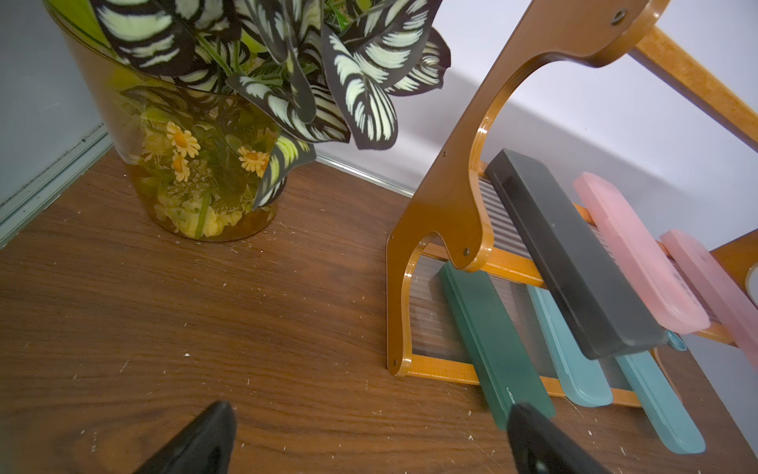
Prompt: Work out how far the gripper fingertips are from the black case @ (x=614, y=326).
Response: 0.181 metres

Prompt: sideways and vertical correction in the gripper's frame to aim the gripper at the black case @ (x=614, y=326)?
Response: 0.160 metres right, then 0.033 metres down

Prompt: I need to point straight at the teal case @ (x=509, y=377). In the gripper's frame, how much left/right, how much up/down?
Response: 0.145 metres right, then 0.158 metres down

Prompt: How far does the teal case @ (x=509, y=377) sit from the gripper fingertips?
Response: 0.259 metres

